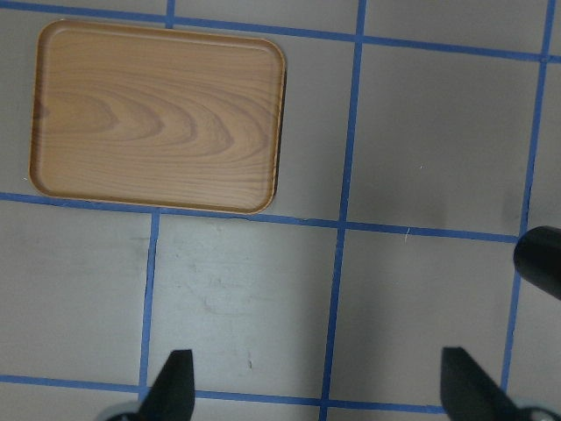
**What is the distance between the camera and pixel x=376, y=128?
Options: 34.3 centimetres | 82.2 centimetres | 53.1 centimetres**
53.1 centimetres

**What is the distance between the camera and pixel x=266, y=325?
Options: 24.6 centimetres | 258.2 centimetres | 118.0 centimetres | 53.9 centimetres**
53.9 centimetres

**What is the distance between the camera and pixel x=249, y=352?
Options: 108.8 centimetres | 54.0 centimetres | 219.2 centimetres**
54.0 centimetres

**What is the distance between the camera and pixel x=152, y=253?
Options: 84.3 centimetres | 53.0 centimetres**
53.0 centimetres

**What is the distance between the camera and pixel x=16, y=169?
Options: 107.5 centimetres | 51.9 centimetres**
51.9 centimetres

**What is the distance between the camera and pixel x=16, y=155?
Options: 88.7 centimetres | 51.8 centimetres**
51.8 centimetres

